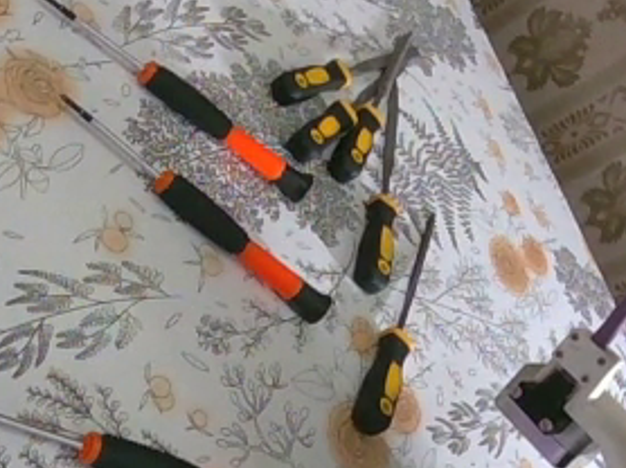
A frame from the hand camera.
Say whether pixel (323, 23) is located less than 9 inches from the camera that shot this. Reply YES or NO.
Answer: NO
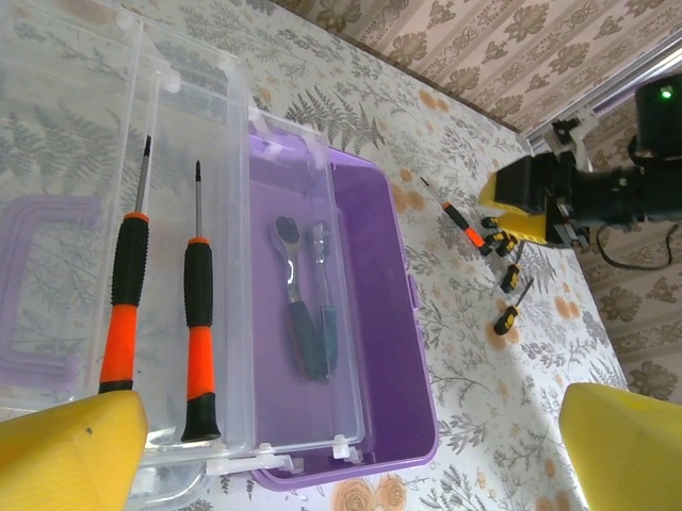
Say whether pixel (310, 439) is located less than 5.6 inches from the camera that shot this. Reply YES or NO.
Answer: NO
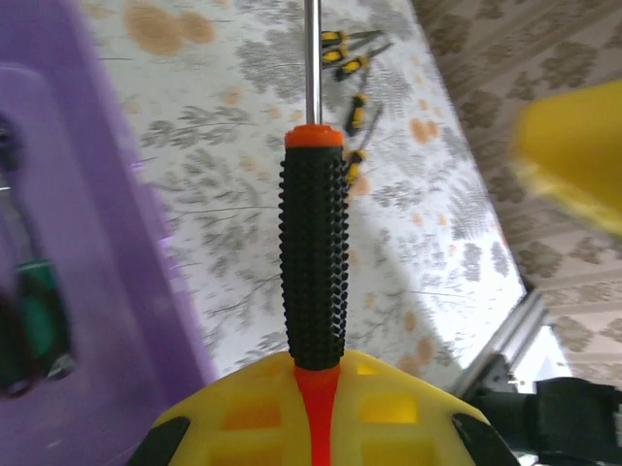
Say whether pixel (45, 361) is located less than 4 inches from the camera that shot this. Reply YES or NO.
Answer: NO
